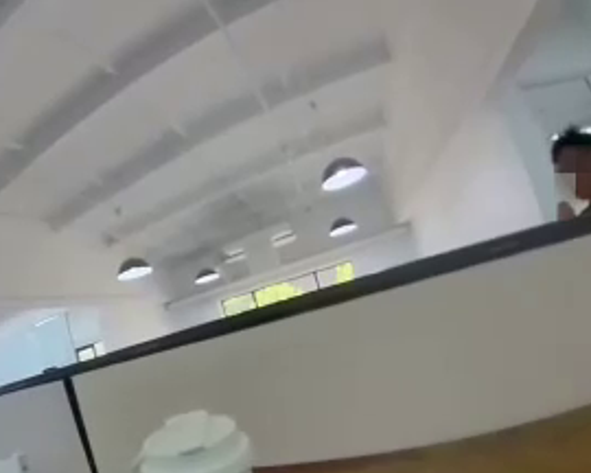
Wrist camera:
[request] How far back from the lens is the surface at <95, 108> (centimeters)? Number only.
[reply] 307.0
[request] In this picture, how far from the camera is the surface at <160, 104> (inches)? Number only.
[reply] 147.7
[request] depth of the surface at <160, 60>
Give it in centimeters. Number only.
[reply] 308.9
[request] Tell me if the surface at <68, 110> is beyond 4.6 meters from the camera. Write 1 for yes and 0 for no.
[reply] 0
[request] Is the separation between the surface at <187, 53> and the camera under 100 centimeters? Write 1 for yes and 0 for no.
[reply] 0
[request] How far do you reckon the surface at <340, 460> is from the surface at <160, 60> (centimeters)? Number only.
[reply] 359.4
